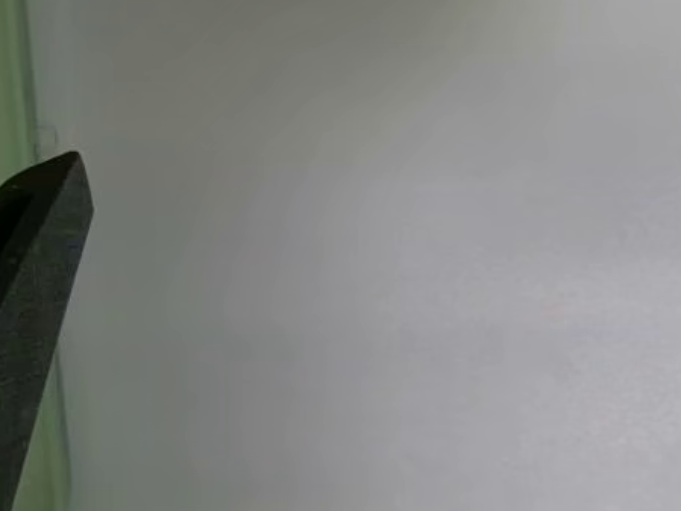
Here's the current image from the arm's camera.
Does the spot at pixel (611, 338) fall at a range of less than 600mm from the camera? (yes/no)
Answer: yes
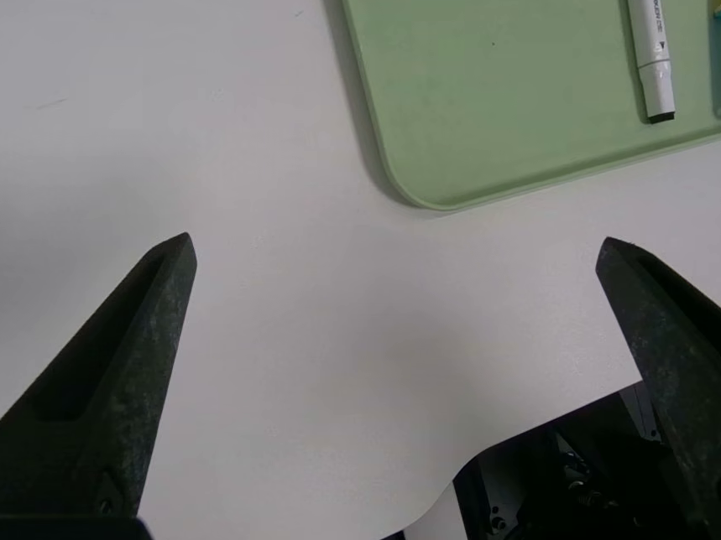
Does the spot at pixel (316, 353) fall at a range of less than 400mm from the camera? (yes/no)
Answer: yes
